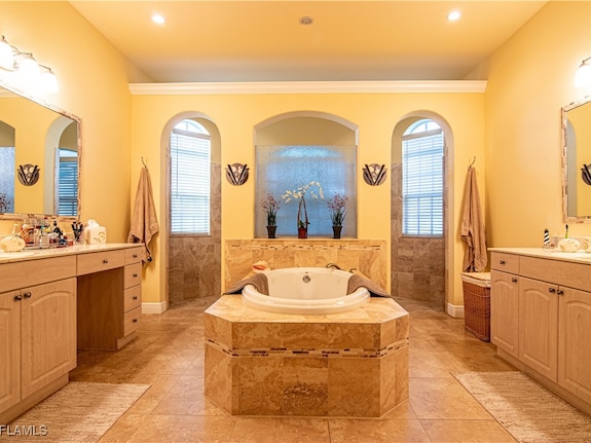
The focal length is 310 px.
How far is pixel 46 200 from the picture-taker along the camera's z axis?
245cm

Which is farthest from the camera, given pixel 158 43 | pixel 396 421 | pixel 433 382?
pixel 158 43

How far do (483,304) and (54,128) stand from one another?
397 centimetres

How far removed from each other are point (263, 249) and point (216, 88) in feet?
6.28

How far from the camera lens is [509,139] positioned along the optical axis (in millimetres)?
3075

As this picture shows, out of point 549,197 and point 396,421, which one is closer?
point 396,421

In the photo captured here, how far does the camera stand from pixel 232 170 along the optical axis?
357cm

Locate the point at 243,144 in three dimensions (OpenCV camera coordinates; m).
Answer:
(-0.60, -0.89, 3.61)

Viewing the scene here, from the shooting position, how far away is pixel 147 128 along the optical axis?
3.68 meters

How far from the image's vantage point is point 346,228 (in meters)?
3.78

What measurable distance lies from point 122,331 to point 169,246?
1805 millimetres

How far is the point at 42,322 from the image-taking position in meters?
1.78

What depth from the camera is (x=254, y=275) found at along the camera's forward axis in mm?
2652

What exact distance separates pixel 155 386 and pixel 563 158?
3441 millimetres

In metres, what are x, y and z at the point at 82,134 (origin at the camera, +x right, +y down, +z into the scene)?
(-1.94, -0.80, 2.90)

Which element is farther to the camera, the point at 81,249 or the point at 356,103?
the point at 356,103

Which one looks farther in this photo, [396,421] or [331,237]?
[331,237]

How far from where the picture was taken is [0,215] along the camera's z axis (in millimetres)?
2097

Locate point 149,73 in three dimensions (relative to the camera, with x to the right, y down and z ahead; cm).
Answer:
(-181, -184, 392)

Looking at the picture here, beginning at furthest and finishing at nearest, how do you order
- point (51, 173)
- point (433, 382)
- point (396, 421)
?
point (51, 173), point (433, 382), point (396, 421)

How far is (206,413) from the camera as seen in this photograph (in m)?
1.73

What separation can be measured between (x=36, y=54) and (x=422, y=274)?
4.68 metres

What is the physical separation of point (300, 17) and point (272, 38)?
403 mm
